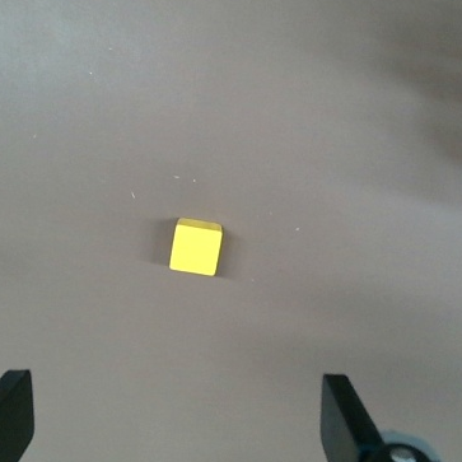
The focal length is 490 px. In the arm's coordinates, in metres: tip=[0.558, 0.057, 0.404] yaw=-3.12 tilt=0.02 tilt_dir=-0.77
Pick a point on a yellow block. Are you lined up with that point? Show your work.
Yellow block: at (199, 239)
Spot straight below the gripper: (204, 227)
Gap right in the image ≈ -0.006 m
Gap up in the image ≈ -0.012 m
Image right, in the arm's axes = (cos(yaw), sin(yaw)) = (cos(-3.12), sin(-3.12)) = (-1.000, -0.022)
Image up, in the arm's axes = (-sin(yaw), cos(yaw)) = (0.022, -1.000)
Move = gap right · image right + gap up · image up = -0.006 · (-1.000, -0.022) + (-0.012) · (0.022, -1.000) = (0.006, 0.012) m
Goal = tip + move = (0.558, 0.057) + (0.006, 0.012) = (0.564, 0.069) m
Length of the move = √(0.006² + 0.012²) = 0.013 m
Lined up (within 0.02 m)? 0.013 < 0.02, so yes
